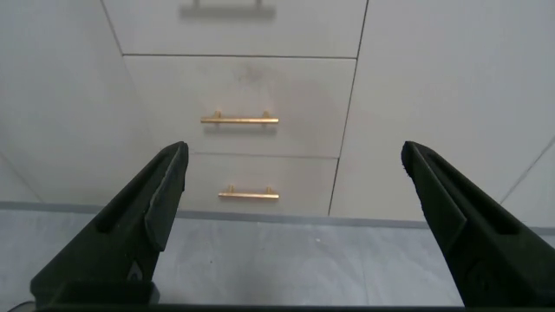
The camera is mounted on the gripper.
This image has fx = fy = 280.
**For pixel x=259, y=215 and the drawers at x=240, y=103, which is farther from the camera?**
The more distant is pixel x=259, y=215.

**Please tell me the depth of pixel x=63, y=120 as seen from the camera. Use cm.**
The camera is 60.5 centimeters from pixel x=63, y=120.

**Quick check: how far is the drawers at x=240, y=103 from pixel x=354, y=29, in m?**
Just about 0.235 meters.

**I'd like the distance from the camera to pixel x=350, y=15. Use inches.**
16.5 inches from the camera.

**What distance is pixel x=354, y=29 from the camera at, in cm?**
Looks like 43.2 centimeters.

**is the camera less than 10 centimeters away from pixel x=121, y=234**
yes

